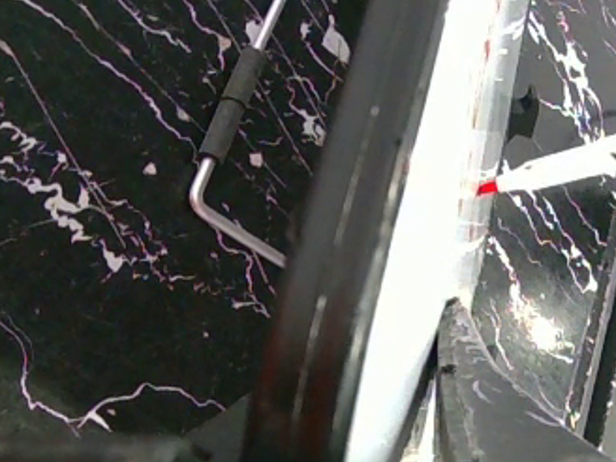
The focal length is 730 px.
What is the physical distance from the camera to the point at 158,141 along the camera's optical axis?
0.28 metres

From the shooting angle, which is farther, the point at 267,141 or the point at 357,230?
the point at 267,141

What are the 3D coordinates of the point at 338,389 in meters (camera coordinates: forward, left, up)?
(0.071, -0.003, -0.015)

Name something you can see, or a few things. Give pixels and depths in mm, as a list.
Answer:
- bent metal handle (235, 104): 301 mm

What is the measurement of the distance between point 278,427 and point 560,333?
0.41 meters

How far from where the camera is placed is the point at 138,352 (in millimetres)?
259

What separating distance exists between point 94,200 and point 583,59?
397 millimetres

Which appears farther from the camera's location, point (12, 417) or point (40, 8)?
point (40, 8)

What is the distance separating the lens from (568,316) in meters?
0.45

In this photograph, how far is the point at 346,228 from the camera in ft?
0.24

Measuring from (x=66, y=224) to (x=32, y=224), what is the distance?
0.035 feet

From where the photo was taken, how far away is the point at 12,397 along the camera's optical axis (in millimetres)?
231

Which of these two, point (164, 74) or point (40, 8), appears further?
point (164, 74)

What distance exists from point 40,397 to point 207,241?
0.265 feet

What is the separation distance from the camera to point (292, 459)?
0.07m

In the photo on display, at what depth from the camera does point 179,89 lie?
0.29 metres

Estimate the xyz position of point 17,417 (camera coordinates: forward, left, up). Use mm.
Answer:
(231, 86, -56)

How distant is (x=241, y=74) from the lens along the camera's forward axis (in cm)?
30.6
